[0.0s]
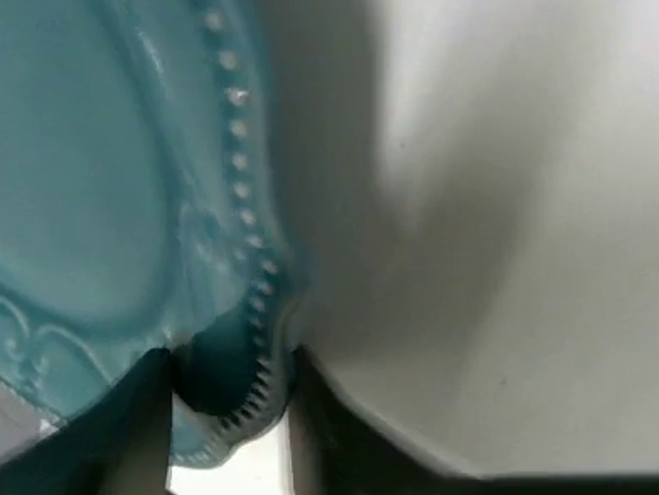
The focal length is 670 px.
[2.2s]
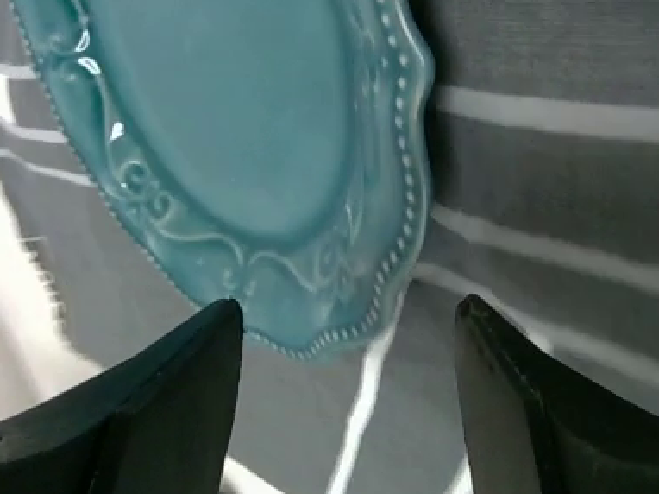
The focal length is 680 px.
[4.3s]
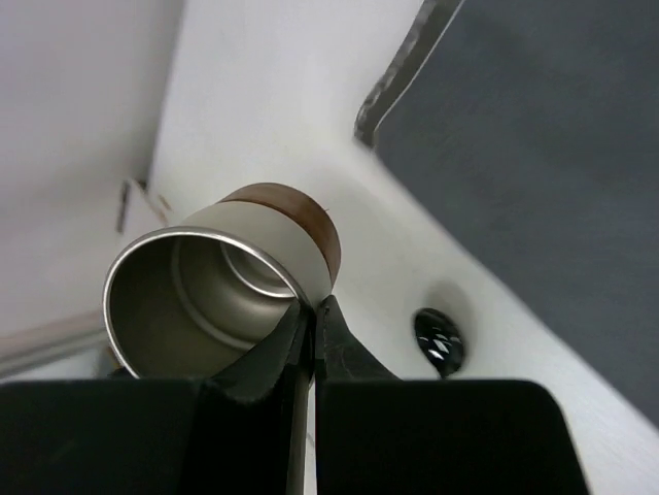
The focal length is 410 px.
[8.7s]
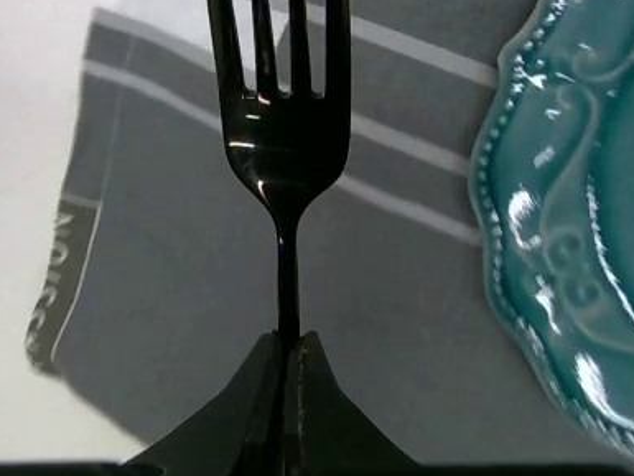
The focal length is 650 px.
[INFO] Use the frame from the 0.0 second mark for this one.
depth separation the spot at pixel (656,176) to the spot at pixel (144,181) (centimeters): 3.6
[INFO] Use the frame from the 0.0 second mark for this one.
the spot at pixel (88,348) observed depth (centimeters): 17.0
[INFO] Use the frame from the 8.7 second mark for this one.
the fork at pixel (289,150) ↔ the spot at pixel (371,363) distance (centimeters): 13.8
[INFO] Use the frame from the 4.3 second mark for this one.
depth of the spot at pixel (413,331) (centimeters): 29.2
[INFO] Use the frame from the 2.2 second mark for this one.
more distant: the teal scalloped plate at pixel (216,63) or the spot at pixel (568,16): teal scalloped plate at pixel (216,63)
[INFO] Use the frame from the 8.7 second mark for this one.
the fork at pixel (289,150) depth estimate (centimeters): 12.8
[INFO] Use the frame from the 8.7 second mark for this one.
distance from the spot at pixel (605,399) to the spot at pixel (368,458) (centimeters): 15.1
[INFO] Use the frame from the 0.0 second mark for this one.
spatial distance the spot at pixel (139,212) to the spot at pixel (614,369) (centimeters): 8.9
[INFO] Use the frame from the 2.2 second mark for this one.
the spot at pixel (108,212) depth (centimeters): 33.9
